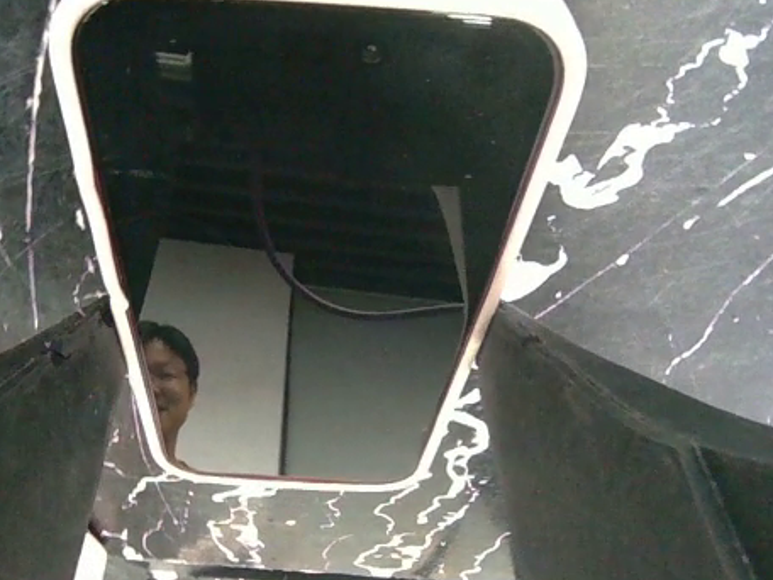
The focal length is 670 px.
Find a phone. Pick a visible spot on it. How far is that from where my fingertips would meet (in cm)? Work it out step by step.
Where the fingertips would meet: pixel (299, 314), depth ≈ 14.9 cm
Phone: pixel (351, 117), depth ≈ 10.4 cm
Forward = object depth − fingertip depth = 10.4 − 14.9 = -4.5 cm
Right of the fingertips ≈ 0.9 cm
Down from the fingertips ≈ -3.7 cm
Straight-line distance = √(forward² + right² + down²) = √((-4.5)² + 0.9² + (-3.7)²) = 5.9 cm
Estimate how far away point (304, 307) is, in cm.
13.6
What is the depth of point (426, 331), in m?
0.139
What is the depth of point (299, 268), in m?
0.128
